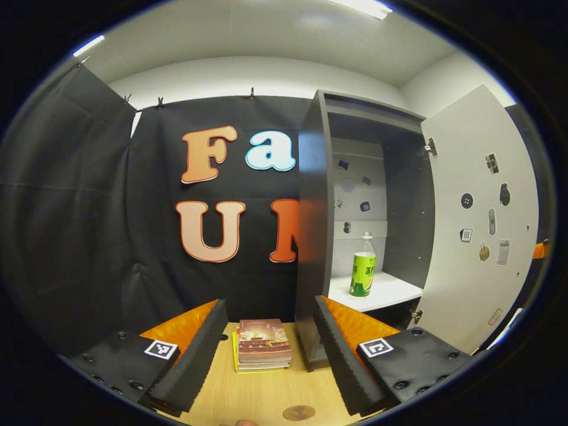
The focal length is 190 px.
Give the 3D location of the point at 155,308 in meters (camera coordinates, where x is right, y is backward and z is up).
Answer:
(-0.661, -0.705, -0.576)

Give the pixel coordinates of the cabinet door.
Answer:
(474,219)

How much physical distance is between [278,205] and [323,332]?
2.306 ft

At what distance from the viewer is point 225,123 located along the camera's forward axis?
2.732ft

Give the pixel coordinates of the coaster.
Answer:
[298, 412]

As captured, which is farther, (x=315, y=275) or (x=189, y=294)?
(x=189, y=294)

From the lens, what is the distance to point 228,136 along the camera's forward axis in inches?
32.53

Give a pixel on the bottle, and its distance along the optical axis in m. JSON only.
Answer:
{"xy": [362, 268], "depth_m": 0.469}

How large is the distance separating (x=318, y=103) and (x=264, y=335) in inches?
32.60

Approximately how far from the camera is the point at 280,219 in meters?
0.791

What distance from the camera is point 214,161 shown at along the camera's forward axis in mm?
814

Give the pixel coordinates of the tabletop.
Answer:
[258,393]

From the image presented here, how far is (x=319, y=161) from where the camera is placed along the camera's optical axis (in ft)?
1.420

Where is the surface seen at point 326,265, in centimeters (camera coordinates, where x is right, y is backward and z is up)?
(9.5, -39.0, -12.8)

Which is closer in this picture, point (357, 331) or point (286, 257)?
point (357, 331)

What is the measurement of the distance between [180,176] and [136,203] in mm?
270

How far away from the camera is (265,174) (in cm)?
82.6

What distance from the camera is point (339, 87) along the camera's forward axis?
4.535ft

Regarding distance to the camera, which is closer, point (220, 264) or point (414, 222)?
point (414, 222)

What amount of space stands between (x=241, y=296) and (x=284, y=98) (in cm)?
119.0

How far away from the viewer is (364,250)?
47.7cm
